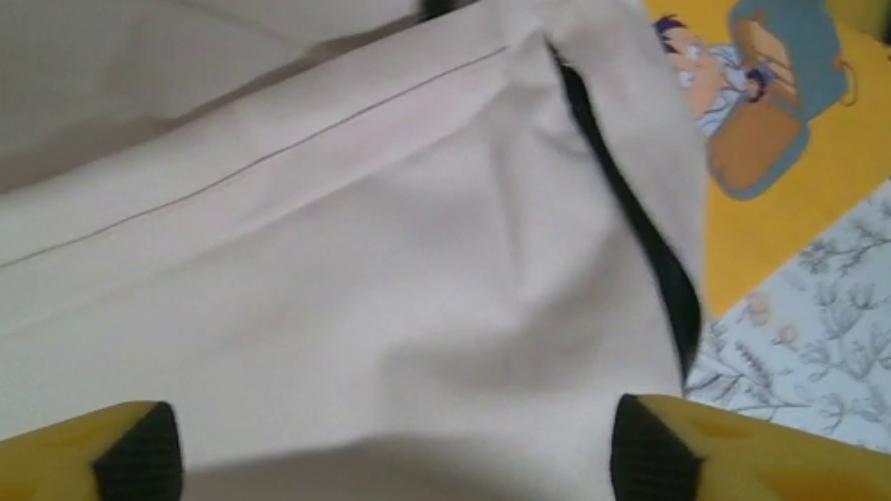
I need the approach-axis distance from the fingertips to the yellow book at [810, 112]. A rough figure will do. Use a full sentence.
Answer: The forward distance from the fingertips along the gripper's axis to the yellow book at [810, 112] is 20 centimeters.
The yellow book at [810, 112] — left of the gripper or not?
Answer: no
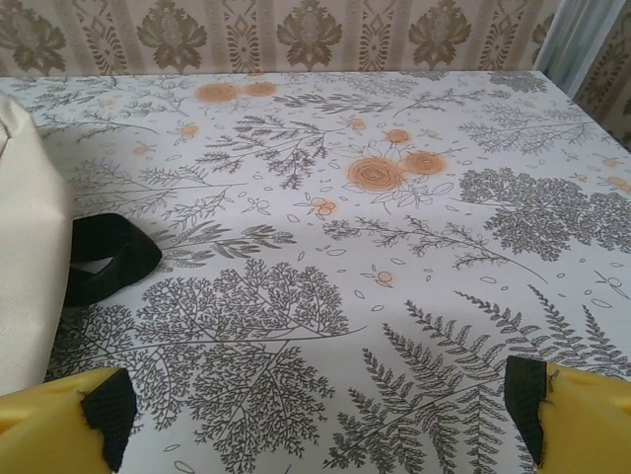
I need the approach-axis distance from the fingertips to the black strap at [104, 236]. A rough figure will do. Use a full sentence.
Answer: The forward distance from the fingertips along the gripper's axis to the black strap at [104, 236] is 13 centimeters.
The black strap at [104, 236] — left of the gripper or not?
Answer: yes
